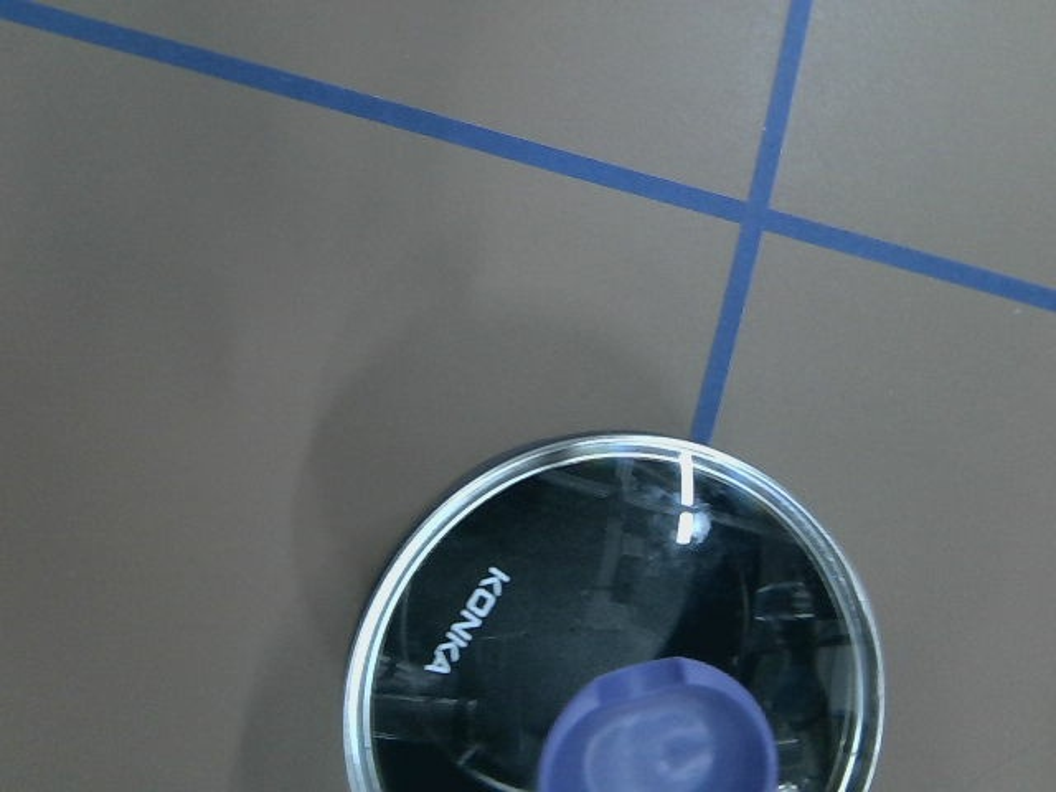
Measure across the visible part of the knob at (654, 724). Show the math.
Physical span: about 5.7 cm
Edges: (555, 724), (769, 724)
Span in the image = 769 - 555 = 214 px
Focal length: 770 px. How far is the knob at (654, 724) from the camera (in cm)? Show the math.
Depth = focal length * physical span / span in the image = 770 * 5.7 / 214 = 20.5 cm
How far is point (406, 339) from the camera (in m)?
0.327
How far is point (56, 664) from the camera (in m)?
0.313
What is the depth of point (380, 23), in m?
0.325
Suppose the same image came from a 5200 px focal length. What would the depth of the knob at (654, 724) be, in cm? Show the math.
Depth = focal length * physical span / span in the image = 5200 * 5.7 / 214 = 138.5 cm
